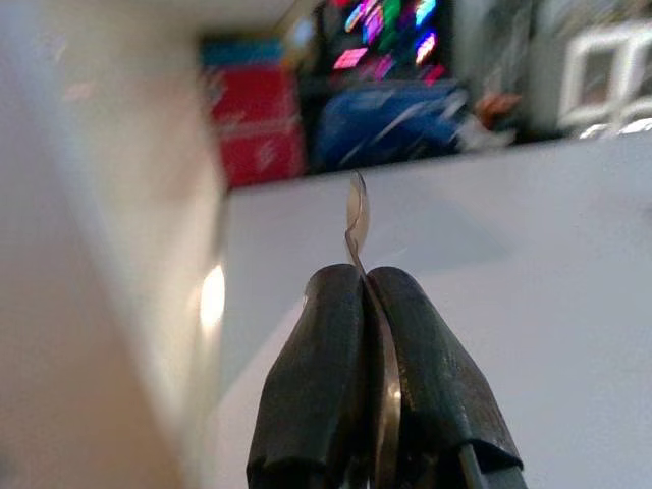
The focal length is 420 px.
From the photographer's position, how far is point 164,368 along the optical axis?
0.260 m

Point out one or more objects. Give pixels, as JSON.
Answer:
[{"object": "thin silver spoon", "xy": [357, 209]}]

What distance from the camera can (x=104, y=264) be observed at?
0.207 meters

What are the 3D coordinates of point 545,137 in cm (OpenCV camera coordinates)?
(45.0, -22.1, 84.8)

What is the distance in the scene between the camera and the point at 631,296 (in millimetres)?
334

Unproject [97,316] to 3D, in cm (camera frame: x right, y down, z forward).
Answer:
(-11.8, 3.7, 21.2)

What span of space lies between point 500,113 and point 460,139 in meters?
0.122

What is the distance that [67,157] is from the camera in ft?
0.618

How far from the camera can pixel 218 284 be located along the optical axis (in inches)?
17.61

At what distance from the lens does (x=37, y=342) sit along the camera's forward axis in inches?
8.31

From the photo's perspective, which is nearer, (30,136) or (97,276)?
(30,136)

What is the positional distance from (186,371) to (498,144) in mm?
766

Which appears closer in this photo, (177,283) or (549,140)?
(177,283)

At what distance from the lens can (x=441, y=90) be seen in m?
0.862

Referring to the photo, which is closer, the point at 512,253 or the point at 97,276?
the point at 97,276

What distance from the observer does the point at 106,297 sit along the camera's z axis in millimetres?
209

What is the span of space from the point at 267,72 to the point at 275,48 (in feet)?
0.206

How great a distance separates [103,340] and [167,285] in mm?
85
